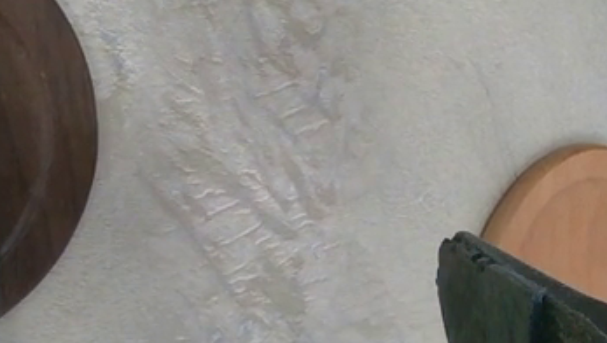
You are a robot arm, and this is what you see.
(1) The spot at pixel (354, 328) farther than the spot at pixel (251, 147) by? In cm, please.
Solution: 3.2 cm.
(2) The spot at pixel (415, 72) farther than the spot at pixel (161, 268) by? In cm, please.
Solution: 3.3 cm.
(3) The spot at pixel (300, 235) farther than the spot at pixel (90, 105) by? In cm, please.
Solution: 4.2 cm.
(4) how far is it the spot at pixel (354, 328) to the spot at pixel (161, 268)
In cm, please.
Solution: 6.6 cm.
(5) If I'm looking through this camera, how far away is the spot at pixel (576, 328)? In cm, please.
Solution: 9.8 cm.
